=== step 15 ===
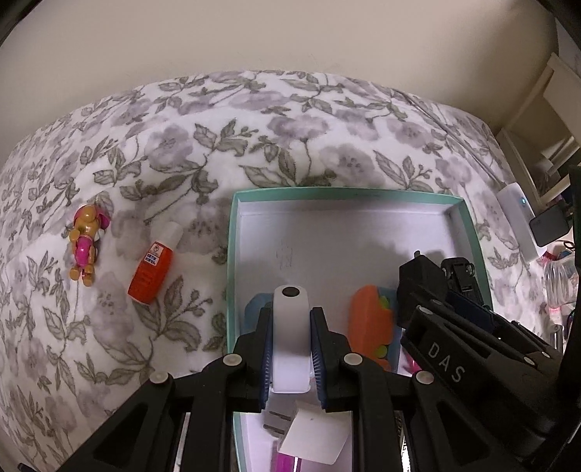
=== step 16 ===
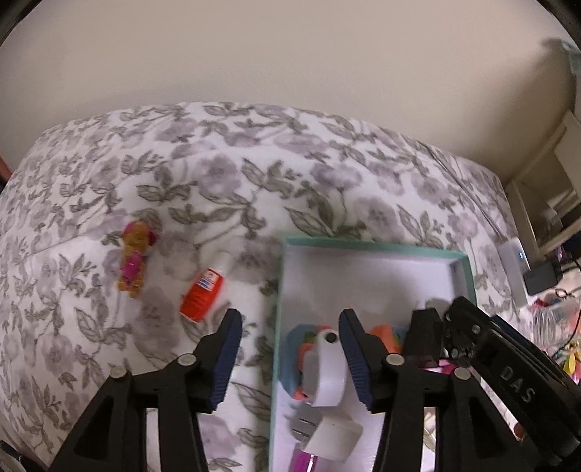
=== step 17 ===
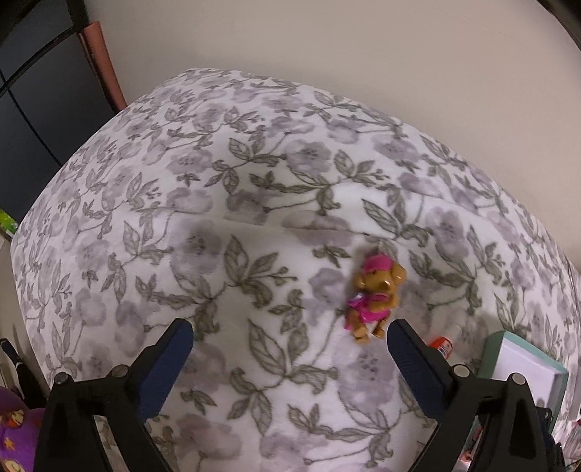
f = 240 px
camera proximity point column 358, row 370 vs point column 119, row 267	point column 358, row 370
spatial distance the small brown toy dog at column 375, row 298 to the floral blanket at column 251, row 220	15 cm
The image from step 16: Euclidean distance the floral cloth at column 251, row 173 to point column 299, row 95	19 cm
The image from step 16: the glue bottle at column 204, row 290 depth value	21 cm
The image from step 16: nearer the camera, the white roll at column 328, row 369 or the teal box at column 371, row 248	the white roll
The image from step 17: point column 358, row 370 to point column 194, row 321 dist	16 cm
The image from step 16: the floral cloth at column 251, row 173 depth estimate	30 cm
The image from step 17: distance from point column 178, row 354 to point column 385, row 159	33 cm
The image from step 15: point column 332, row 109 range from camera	28 cm
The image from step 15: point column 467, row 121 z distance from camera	32 cm
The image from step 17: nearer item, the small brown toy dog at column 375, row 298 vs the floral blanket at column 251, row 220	the small brown toy dog
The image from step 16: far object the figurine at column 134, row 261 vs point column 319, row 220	point column 319, row 220
